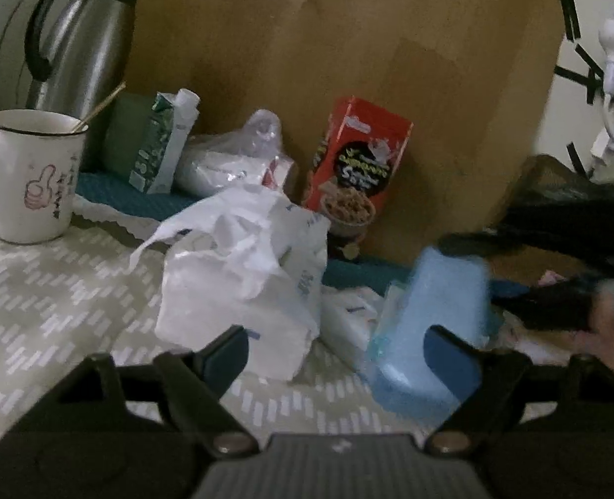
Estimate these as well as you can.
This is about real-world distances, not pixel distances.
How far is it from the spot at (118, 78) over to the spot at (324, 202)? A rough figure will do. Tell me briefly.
29 cm or so.
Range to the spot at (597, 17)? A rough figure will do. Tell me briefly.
39 cm, roughly.
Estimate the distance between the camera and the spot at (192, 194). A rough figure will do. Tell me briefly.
42 cm or so.
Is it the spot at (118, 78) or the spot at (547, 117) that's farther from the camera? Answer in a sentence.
The more distant is the spot at (547, 117).
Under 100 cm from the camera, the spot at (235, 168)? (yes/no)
yes
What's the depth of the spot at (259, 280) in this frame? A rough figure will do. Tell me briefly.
Approximately 18 cm.
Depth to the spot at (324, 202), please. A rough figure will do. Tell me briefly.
Estimated at 40 cm.
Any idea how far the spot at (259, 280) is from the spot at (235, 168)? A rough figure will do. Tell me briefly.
Looks like 27 cm.
